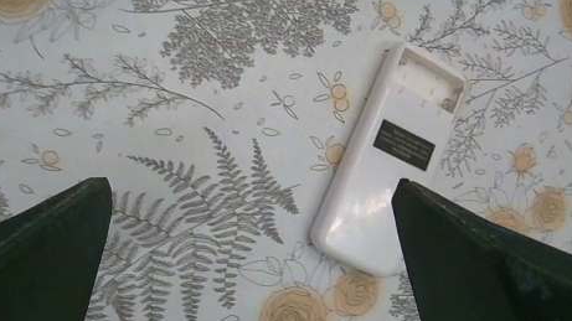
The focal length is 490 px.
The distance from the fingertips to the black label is 5.9 inches.
